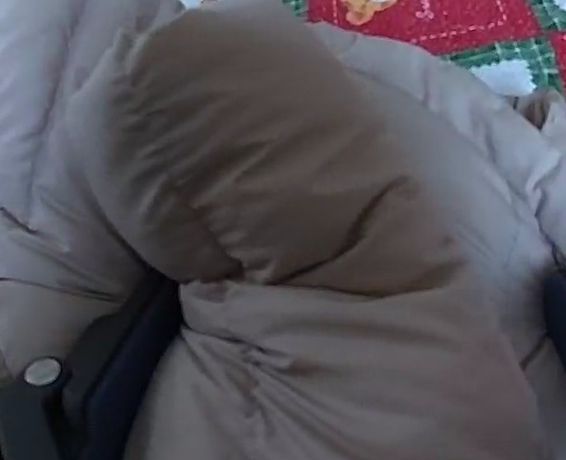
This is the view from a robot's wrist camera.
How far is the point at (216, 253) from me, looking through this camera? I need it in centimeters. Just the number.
9.5
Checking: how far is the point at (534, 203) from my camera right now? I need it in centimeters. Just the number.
11.3
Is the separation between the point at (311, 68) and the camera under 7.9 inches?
yes
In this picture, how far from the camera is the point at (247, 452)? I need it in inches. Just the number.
3.2
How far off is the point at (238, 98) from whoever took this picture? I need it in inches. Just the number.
3.4
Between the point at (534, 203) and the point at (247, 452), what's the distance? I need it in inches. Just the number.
3.4
